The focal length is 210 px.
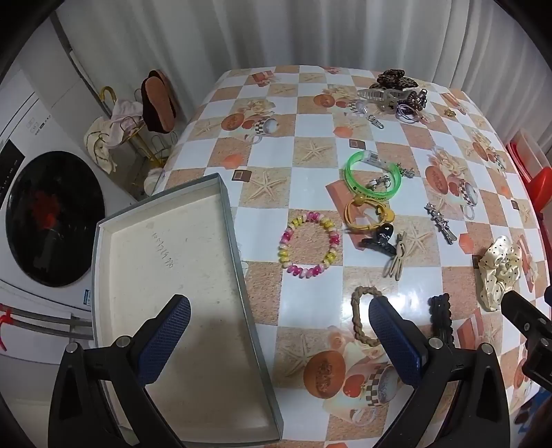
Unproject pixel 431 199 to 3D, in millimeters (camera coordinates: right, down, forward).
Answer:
(210, -49, 236)

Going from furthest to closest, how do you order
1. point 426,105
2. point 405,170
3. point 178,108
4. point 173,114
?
1. point 178,108
2. point 173,114
3. point 426,105
4. point 405,170

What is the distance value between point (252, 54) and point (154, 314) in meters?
0.767

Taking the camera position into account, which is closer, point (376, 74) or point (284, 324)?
point (284, 324)

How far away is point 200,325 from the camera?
20.1cm

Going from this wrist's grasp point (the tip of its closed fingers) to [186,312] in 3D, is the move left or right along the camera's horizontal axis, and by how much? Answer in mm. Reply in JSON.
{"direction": "left", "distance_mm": 47}

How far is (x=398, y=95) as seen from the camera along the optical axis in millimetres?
307

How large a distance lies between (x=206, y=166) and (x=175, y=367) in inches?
10.80

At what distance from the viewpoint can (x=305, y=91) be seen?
0.362 metres

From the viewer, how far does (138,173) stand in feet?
3.681

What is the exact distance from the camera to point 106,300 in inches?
8.00

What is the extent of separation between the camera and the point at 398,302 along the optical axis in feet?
0.633

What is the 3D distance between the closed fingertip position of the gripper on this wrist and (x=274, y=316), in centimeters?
8.8

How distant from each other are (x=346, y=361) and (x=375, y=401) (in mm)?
63

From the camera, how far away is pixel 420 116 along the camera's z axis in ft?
0.975

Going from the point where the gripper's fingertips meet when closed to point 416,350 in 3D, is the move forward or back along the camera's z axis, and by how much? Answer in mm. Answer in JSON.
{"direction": "back", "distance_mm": 73}

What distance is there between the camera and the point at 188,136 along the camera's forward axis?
33.3cm

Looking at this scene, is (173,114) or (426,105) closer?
(426,105)

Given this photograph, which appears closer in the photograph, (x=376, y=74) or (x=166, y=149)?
(x=376, y=74)

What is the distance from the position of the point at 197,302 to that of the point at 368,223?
0.213m

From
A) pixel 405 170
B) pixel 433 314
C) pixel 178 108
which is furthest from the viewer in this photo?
pixel 178 108

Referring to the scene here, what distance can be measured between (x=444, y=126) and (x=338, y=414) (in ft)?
1.687

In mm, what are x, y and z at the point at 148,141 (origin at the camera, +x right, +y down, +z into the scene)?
(-696, -505, 902)

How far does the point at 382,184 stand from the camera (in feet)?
0.829

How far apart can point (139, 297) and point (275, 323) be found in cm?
17.3

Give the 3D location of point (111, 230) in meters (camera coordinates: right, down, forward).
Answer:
(-0.251, -0.008, 0.249)

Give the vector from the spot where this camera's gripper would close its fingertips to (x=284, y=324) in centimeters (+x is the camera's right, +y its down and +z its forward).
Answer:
(0.7, 5.4, 7.0)
